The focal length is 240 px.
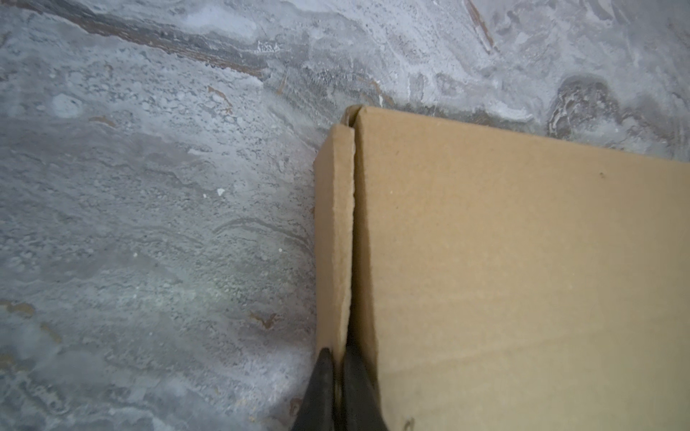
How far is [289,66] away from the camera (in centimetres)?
13.9

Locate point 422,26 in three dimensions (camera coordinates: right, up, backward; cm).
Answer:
(6.0, 13.0, -17.1)

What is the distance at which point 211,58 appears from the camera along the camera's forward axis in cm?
12.6

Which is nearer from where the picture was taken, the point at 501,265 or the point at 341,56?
the point at 501,265

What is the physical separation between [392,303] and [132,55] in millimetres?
159

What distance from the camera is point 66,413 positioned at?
0.102m

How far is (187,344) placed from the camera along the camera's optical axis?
117mm

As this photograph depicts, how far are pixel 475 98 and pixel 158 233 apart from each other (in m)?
0.222

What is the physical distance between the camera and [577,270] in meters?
0.131

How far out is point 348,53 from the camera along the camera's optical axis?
0.152m

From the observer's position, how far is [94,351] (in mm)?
106

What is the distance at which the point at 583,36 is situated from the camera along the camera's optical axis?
0.231 meters

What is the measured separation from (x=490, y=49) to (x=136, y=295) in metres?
0.278

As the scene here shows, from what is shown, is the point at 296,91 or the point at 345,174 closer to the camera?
the point at 345,174

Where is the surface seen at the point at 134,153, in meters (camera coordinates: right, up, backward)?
(-0.096, 0.030, -0.114)

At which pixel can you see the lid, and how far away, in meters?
(523,261), 0.119 meters

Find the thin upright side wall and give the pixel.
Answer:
[334, 231]

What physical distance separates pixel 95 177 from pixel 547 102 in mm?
319

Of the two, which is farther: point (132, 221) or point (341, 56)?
point (341, 56)
